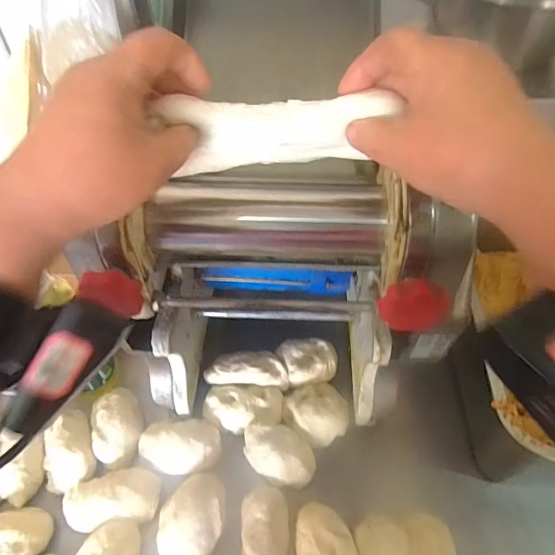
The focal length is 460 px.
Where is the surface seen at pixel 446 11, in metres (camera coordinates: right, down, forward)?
(0.195, -0.306, 0.529)

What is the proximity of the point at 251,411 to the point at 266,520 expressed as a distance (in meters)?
0.122

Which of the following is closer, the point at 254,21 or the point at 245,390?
the point at 254,21

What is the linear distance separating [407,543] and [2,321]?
1.432 ft

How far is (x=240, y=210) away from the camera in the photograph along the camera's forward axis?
0.382m

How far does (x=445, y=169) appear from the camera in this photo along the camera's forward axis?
0.214 meters

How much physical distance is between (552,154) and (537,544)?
0.461 m

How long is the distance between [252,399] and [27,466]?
10.27 inches

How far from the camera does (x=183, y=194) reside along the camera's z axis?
14.34 inches

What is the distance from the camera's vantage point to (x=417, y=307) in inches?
11.60

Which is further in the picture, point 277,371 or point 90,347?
point 277,371

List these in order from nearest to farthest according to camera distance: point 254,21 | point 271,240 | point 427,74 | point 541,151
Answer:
point 541,151 < point 427,74 < point 271,240 < point 254,21

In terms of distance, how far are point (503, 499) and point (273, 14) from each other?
563mm

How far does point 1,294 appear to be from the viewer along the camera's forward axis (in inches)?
7.92

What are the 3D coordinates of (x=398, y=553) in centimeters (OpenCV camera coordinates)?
(12.1, 27.5, 45.8)

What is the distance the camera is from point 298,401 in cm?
55.6

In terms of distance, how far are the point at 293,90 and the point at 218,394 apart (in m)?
0.358

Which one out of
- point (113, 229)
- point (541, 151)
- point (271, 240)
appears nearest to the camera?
point (541, 151)

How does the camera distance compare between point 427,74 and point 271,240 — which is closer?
point 427,74

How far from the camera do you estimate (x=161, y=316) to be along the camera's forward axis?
0.453 m

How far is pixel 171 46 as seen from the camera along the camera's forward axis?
242mm

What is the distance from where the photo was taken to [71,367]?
220mm

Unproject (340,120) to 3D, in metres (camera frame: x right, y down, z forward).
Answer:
(0.038, -0.095, 0.277)
